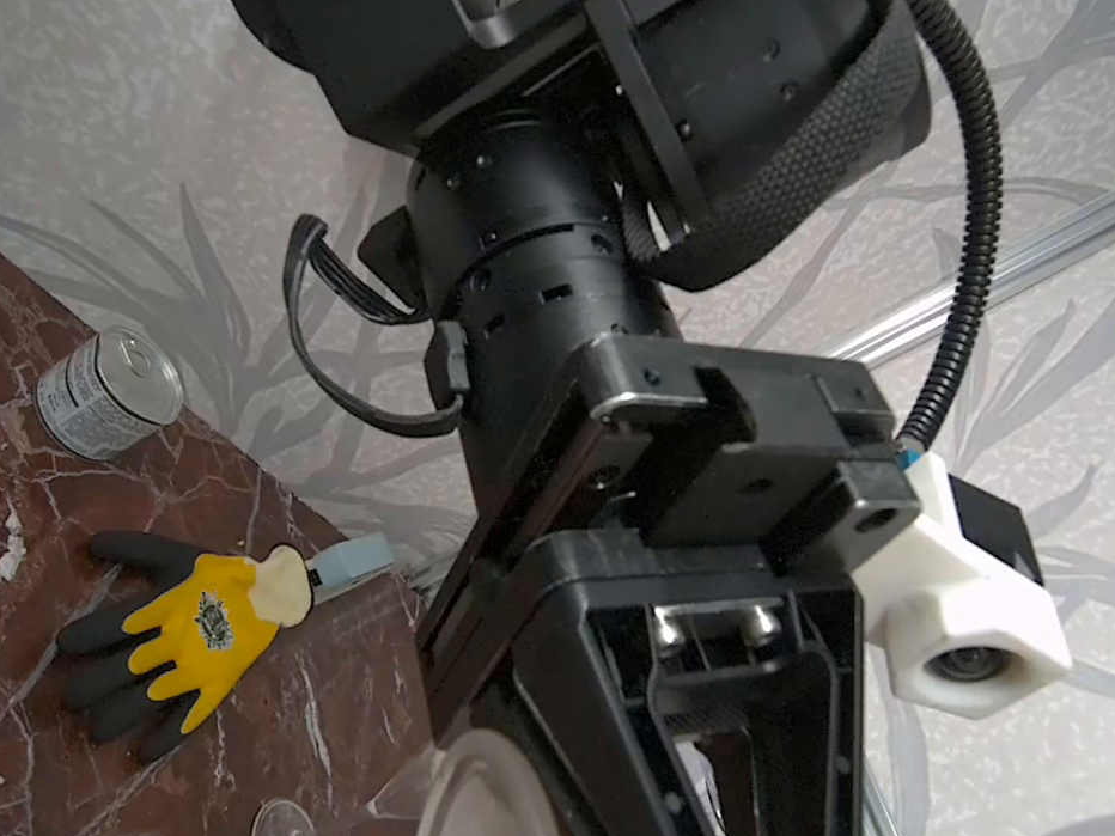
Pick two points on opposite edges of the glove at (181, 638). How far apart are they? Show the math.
Real size ≈ 14.0 cm
Edges: (171, 750), (191, 545)
Size in pixels = sqrt((191 - 171)^2 + (750 - 545)^2) = 206 px
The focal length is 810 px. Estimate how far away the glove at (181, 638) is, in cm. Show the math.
Depth = focal length * real size / size in pixels = 810 * 14.0 / 206 = 55.0 cm
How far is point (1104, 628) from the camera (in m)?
0.65
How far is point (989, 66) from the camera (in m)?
0.71
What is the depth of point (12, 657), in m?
0.47
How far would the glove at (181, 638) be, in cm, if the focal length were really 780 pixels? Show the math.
Depth = focal length * real size / size in pixels = 780 * 14.0 / 206 = 53.0 cm
